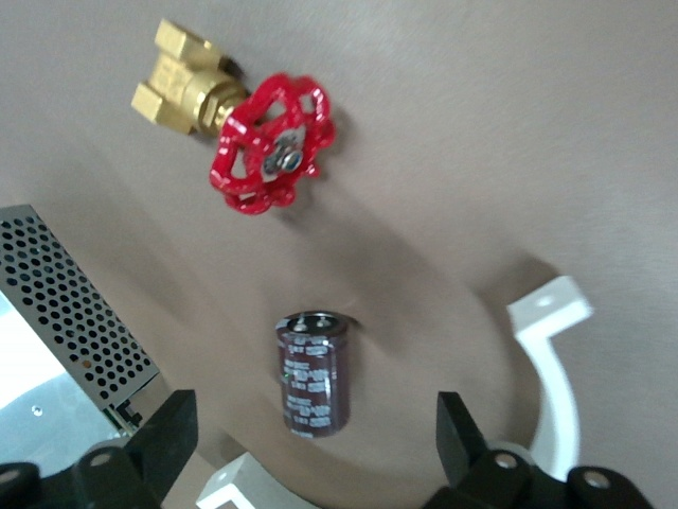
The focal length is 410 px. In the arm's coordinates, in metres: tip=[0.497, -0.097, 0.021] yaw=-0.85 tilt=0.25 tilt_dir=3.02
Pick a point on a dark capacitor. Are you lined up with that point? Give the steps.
Dark capacitor: pixel (314, 371)
Where the gripper would land: (318, 410)
Error right in the picture ~ 0.000 m
Error up in the picture ~ 0.018 m
Picture right, in the arm's axes = (cos(yaw), sin(yaw)) = (cos(-0.85), sin(-0.85)) = (0.660, -0.751)
Picture up, in the arm's axes = (-sin(yaw), cos(yaw)) = (0.751, 0.660)
Move = error right * picture right + error up * picture up = 0.000 * (0.660, -0.751) + 0.018 * (0.751, 0.660) = (0.014, 0.012) m
Goal = tip + move = (0.497, -0.097) + (0.014, 0.012) = (0.511, -0.085) m
Length of the move = sqrt(0.014**2 + 0.012**2) = 0.018 m
Lined up (within 0.02 m)? 0.018 < 0.02, so yes
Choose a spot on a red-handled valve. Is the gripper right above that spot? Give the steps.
Red-handled valve: pixel (269, 144)
Where the gripper would land: (318, 410)
Error right in the picture ~ -0.007 m
Error up in the picture ~ 0.104 m
Picture right, in the arm's axes = (cos(yaw), sin(yaw)) = (cos(-0.85), sin(-0.85)) = (0.660, -0.751)
Picture up, in the arm's axes = (-sin(yaw), cos(yaw)) = (0.751, 0.660)
Move = error right * picture right + error up * picture up = -0.007 * (0.660, -0.751) + 0.104 * (0.751, 0.660) = (0.073, 0.074) m
Goal = tip + move = (0.497, -0.097) + (0.073, 0.074) = (0.570, -0.023) m
Length of the move = sqrt(0.073**2 + 0.074**2) = 0.104 m
Lined up (within 0.02 m)? 0.104 >= 0.02, so no
